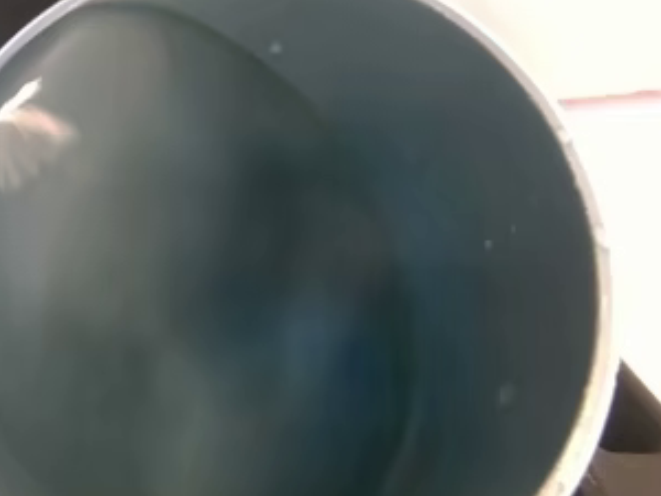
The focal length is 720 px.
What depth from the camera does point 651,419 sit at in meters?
0.091

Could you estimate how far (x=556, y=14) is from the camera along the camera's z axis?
15.90 inches

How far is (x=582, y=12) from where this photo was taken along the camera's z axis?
0.397 metres

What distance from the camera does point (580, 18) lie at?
40.2 centimetres

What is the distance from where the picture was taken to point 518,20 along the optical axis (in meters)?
0.417

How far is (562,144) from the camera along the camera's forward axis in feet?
0.271

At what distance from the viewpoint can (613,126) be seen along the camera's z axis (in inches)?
16.88
